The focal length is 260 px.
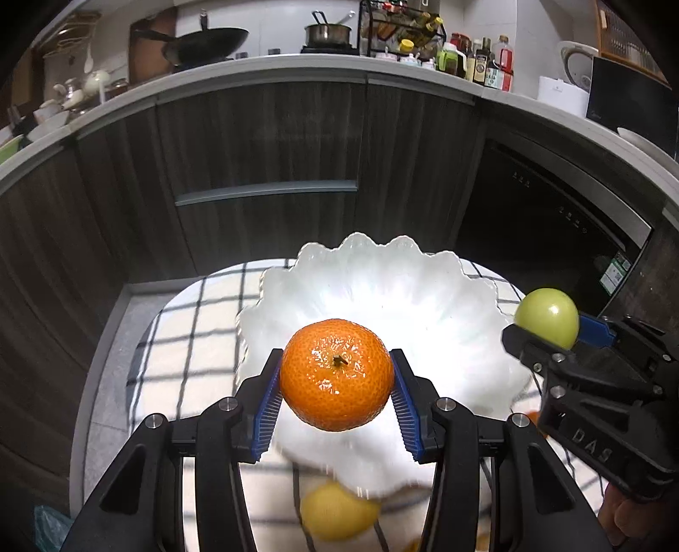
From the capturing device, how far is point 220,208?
738 mm

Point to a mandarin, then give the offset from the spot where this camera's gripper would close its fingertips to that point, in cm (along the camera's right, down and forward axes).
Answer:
(337, 374), offset (0.0, -0.5, -4.3)

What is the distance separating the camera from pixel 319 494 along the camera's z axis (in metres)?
0.144

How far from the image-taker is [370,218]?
33.66 inches

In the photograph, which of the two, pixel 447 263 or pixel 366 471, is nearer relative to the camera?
pixel 366 471

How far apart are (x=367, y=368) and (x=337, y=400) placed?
0.052ft

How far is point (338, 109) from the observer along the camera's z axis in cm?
58.6

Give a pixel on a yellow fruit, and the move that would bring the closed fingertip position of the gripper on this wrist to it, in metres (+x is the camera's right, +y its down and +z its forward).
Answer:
(339,513), offset (0.002, 0.117, -0.003)

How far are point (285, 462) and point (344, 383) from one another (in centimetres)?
17.1

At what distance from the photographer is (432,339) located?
29.0 cm

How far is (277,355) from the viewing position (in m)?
0.108

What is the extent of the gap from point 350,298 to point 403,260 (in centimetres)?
8.5

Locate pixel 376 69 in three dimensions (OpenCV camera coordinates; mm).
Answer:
(104, -571, 494)

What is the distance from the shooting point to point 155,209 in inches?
26.83

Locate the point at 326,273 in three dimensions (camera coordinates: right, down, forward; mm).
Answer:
(-12, -19, 314)

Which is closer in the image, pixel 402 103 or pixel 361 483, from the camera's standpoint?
pixel 361 483

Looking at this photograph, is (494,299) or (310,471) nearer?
(310,471)

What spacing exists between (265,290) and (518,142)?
2.416 feet

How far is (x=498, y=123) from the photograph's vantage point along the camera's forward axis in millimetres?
552

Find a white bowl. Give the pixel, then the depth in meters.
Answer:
(424, 297), 0.320 meters
